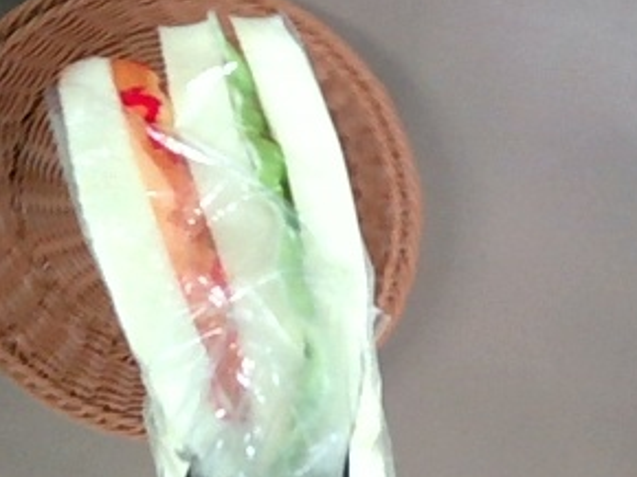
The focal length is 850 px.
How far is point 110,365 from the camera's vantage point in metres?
0.577

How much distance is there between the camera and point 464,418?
61.2 centimetres

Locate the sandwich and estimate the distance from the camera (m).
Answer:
(220, 262), 0.147 m

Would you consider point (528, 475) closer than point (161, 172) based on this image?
No

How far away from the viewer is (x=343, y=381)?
141 mm

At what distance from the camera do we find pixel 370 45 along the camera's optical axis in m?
0.524

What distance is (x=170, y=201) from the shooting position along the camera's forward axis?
15.1 cm

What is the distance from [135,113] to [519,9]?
1.327ft

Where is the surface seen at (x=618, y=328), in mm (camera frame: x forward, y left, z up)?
(581, -207, -62)

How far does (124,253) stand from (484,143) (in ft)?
1.387

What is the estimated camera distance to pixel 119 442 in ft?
2.080

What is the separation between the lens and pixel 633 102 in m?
0.526

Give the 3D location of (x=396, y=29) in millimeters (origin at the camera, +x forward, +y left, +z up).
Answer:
(520, -49, 130)

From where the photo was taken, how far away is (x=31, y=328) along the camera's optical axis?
1.850ft

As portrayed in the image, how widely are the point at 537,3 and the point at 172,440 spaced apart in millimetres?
439

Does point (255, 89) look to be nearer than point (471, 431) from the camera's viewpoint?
Yes

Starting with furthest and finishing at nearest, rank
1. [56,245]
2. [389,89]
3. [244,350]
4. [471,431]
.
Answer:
[471,431]
[56,245]
[389,89]
[244,350]

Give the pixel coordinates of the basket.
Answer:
[9,245]

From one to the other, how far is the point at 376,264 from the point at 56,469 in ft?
0.950
